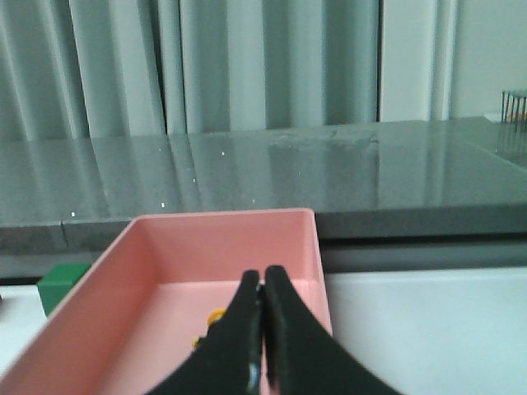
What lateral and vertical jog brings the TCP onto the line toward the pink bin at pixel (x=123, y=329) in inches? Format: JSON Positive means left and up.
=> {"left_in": 6.4, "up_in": -9.7}
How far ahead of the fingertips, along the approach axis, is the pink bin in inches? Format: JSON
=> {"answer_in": 11.2}
